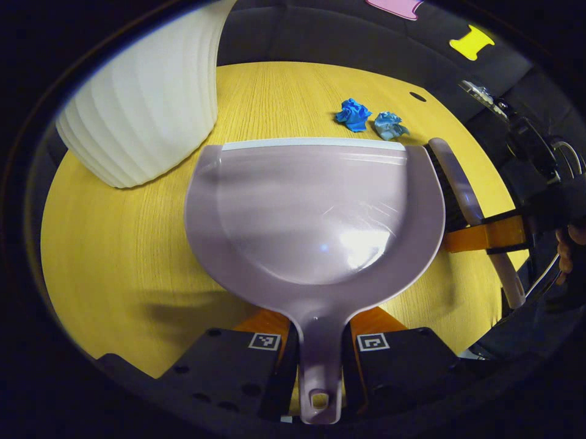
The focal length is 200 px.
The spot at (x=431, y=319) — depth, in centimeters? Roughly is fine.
The spot at (x=431, y=319) sits about 14 centimeters away.
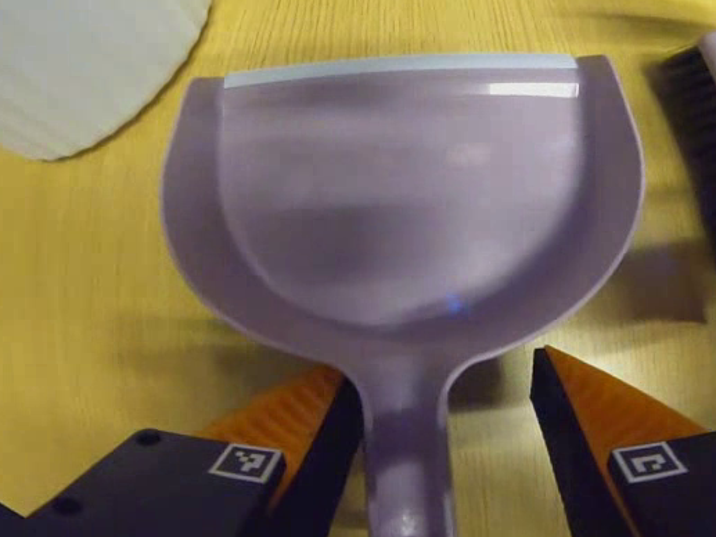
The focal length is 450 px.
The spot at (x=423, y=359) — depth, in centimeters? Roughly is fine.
The spot at (x=423, y=359) sits about 13 centimeters away.
